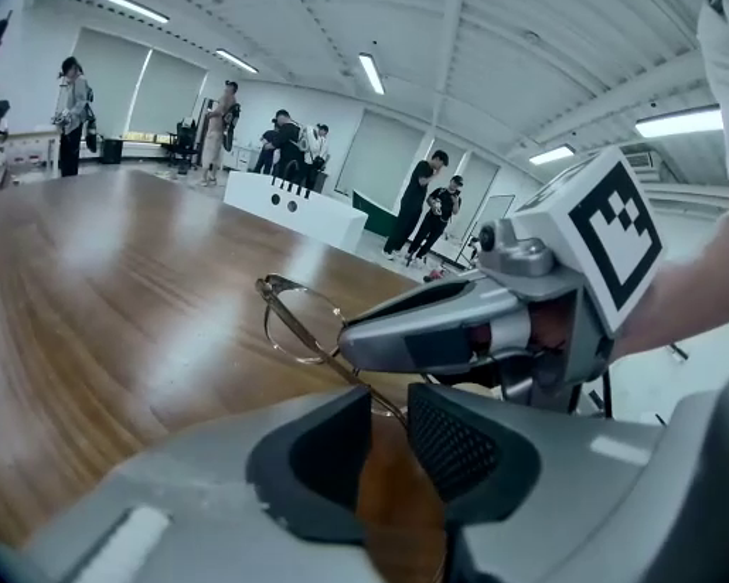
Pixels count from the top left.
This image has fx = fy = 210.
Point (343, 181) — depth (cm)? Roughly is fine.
416
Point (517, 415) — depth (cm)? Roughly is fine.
6
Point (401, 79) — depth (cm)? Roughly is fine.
241
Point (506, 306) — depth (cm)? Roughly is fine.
9
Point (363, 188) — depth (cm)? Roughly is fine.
416
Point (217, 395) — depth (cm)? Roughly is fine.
13
